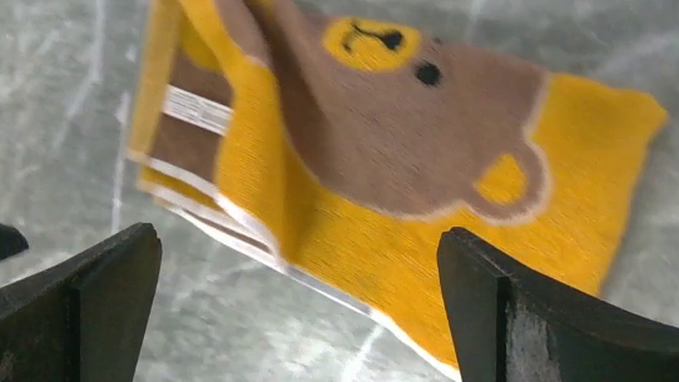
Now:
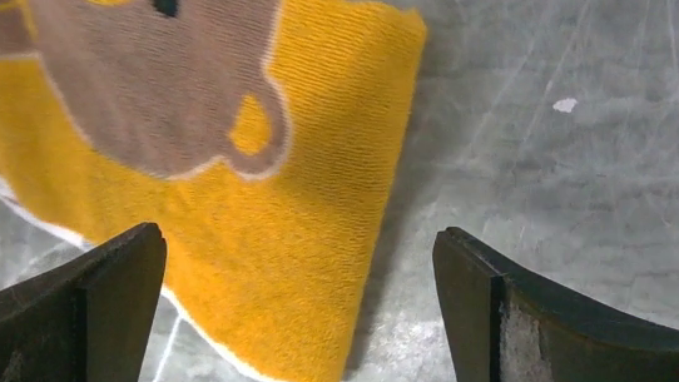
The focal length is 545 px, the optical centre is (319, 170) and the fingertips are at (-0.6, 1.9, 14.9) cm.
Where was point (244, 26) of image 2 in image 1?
[509, 99]
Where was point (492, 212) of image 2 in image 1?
out of view
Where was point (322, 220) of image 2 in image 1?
[568, 260]
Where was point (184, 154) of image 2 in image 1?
[426, 199]
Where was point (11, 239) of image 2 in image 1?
[190, 257]
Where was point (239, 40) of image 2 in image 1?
[502, 110]
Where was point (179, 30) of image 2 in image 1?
[439, 97]
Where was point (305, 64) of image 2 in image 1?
[566, 134]
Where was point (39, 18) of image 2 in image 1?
[291, 74]
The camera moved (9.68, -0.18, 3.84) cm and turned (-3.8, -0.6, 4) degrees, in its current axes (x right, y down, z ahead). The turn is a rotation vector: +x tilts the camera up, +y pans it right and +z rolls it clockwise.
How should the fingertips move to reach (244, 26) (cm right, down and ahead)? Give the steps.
In image 1: (509, 99)
Lens distortion: small
With the camera's turn undone = (509, 99) rotated by (3.8, 0.6, -4) degrees = (511, 48)
Parallax in x = 511 − 244 = 267 px
Pixels from centre = 511 − 319 = 192 px
Depth = (focal length × move right − pixels from centre × move ahead) ÷ parallax = (545 × 9.68 − 192 × 3.84) ÷ 267 = (5275.6 − 737.28) ÷ 267 = 4538.32 ÷ 267 = 17.0 cm
Right of the camera = (x − centre x) × depth ÷ focal length = (244 − 319) × 17.0 ÷ 545 = -2.3 cm
Down from the camera = (y − centre y) × depth ÷ focal length = (26 − 170) × 17.0 ÷ 545 = -4.5 cm
From the fingertips = (right, down, depth) − fingertips = (-2.3, -4.5, 17.0) − (-0.6, 1.9, 14.9) = (-1.7, -6.4, 2.1) cm
Between the fingers? no
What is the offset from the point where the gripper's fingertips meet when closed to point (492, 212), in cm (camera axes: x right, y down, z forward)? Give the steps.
In image 1: out of view, so can't triangulate
Estimated depth ≈ 16.9 cm
Right of the camera = (x − centre x) × depth ÷ focal length = (492 − 319) × 16.9 ÷ 545 = 5.4 cm
Down from the camera = (y − centre y) × depth ÷ focal length = (212 − 170) × 16.9 ÷ 545 = 1.3 cm
From the fingertips = (right, down, depth) − fingertips = (5.4, 1.3, 16.9) − (-0.6, 1.9, 14.9) = (6.0, -0.6, 2.0) cm
Between the fingers? no
